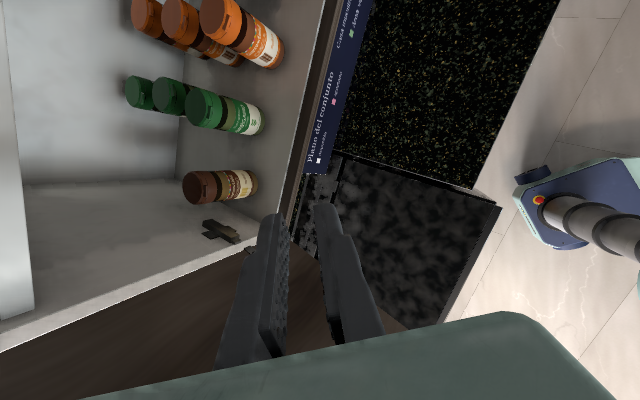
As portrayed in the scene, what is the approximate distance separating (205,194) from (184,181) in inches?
1.73

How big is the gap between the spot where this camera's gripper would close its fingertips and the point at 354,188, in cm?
80.1

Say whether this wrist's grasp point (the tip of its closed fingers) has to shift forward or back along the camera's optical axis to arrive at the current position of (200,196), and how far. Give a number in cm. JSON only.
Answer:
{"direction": "forward", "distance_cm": 17.3}

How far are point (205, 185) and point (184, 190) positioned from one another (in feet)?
0.144

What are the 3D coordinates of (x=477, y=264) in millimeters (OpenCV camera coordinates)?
(1058, 433, 1537)

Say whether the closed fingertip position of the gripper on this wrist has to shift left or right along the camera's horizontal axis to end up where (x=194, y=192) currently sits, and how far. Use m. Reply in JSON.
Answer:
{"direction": "left", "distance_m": 0.160}

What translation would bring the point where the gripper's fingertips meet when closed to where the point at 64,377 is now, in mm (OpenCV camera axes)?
(-148, 109, 8)

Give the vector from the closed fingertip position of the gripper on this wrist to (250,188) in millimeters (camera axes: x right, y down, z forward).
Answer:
(-104, -20, 247)

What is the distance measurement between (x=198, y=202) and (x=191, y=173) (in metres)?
0.040

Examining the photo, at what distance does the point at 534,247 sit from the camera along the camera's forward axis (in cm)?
138.7

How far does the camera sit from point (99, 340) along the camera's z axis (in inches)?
6.51

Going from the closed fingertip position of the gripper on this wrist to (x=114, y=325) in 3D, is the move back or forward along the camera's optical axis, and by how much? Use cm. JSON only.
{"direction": "forward", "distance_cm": 4.3}

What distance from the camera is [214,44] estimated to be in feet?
1.068

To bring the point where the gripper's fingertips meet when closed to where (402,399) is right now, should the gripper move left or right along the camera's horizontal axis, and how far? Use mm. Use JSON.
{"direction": "right", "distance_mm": 23}

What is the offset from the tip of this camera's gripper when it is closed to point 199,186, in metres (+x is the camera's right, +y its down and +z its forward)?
(-0.149, -0.019, 0.171)

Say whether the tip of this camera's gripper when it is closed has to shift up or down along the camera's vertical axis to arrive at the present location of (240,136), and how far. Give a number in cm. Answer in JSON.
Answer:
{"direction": "up", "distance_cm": 11.3}

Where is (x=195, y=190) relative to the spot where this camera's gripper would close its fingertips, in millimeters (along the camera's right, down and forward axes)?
(-157, -14, 177)

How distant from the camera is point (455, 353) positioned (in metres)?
0.034

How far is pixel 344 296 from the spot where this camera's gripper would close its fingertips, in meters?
0.078

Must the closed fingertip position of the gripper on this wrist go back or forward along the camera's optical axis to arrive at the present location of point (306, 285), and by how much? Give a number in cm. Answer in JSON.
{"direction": "forward", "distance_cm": 16.8}
